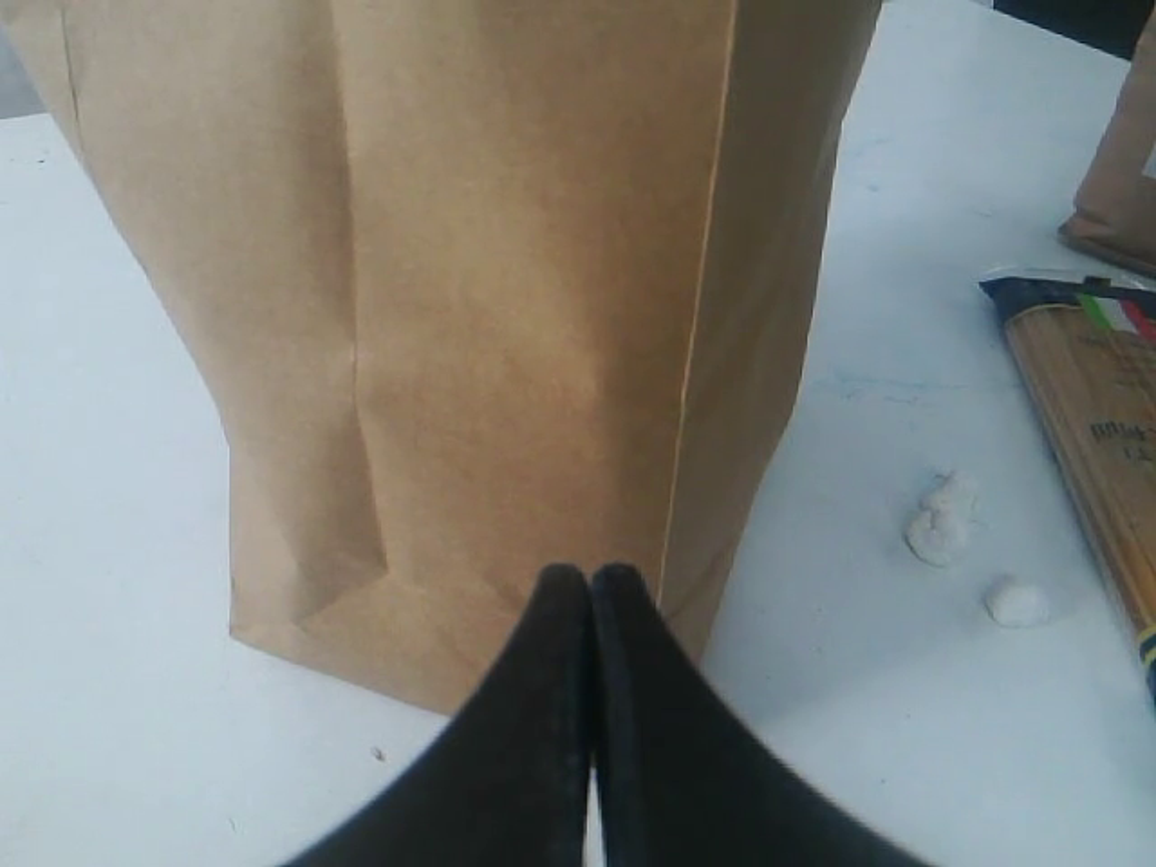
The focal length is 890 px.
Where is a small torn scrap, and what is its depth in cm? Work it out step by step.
Position in the image: (936, 533)
Edges: (920, 504), (968, 532)
Span in pixels = √((968 - 920)² + (532 - 504)²) = 56 px
Real span ≈ 2.1 cm
Depth = focal length · real span / span in pixels = 890 · 2.1 / 56 = 33.4 cm
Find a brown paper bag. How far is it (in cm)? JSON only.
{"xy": [479, 253], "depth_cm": 18.4}
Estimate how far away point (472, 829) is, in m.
0.063
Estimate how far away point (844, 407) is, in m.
0.416
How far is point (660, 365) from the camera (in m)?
0.178
